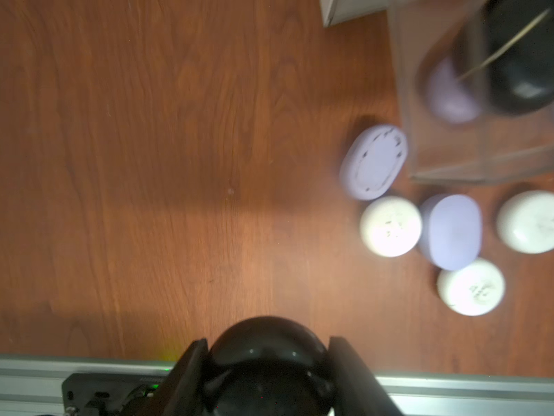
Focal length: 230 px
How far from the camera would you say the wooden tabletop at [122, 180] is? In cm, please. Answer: about 21.5 centimetres
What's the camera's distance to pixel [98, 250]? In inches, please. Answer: about 8.9 inches
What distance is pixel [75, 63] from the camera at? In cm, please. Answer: about 20.3 centimetres
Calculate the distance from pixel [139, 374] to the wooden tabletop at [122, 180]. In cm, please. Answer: about 19.1 centimetres
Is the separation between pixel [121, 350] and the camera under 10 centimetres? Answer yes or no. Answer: no
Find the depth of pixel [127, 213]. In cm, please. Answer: about 21.9 centimetres
